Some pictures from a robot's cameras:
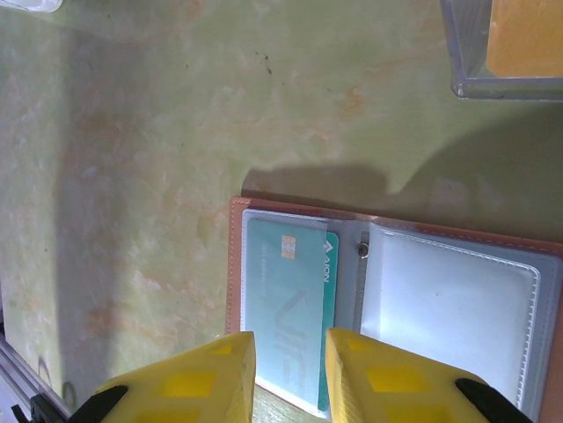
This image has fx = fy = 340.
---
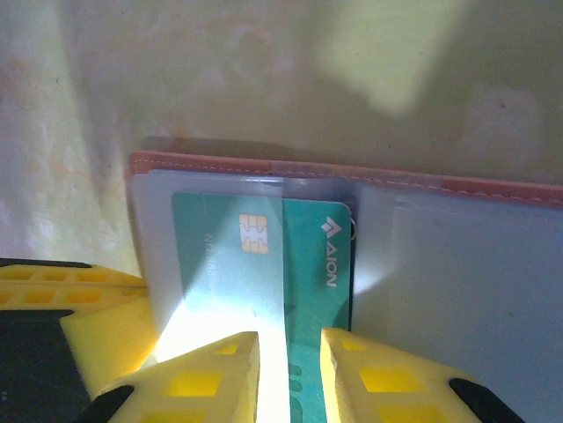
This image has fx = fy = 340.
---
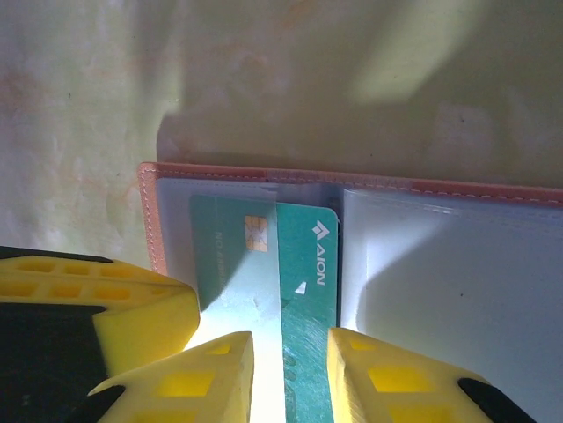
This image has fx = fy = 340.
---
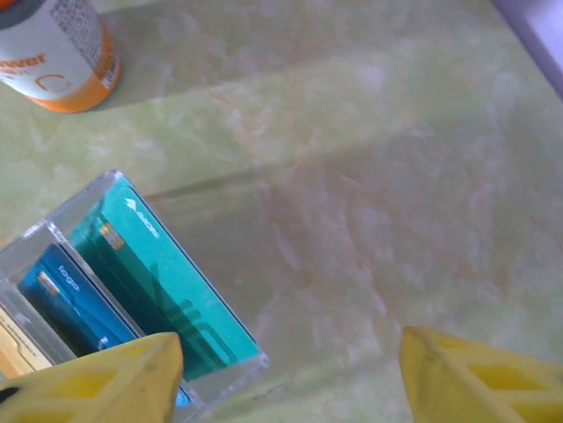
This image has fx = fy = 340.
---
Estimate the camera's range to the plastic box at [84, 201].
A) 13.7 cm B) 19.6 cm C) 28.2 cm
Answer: A) 13.7 cm
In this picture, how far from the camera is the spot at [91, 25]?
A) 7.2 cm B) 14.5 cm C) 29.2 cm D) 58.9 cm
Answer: B) 14.5 cm
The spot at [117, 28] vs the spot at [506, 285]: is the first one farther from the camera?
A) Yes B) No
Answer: B) No
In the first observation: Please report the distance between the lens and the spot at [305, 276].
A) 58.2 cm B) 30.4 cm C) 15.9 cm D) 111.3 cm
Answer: C) 15.9 cm
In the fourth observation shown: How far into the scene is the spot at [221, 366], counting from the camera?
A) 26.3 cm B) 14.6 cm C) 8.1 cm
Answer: B) 14.6 cm
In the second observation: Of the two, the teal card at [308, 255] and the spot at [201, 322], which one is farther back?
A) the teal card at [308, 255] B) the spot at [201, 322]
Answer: B) the spot at [201, 322]
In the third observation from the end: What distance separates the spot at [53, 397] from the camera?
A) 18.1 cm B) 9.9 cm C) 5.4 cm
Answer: B) 9.9 cm
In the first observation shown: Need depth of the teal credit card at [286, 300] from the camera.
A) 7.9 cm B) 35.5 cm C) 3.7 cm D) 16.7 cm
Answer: D) 16.7 cm
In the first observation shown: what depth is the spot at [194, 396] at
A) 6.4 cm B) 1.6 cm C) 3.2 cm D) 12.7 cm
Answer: A) 6.4 cm
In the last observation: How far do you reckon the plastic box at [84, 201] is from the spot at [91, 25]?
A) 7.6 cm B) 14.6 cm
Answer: A) 7.6 cm
